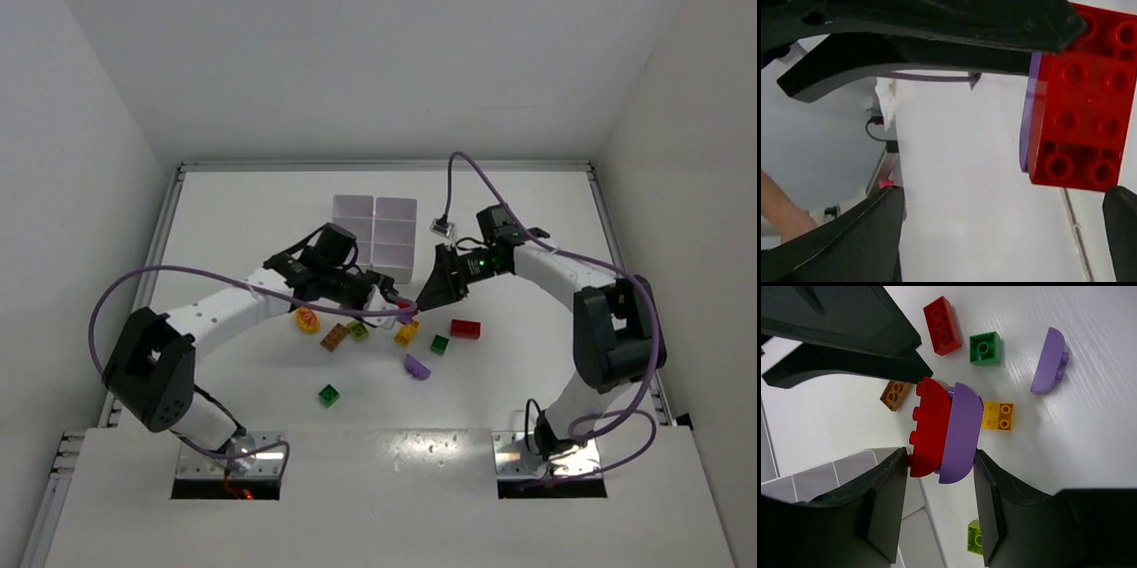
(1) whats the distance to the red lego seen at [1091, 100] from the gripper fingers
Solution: ~4.4 cm.
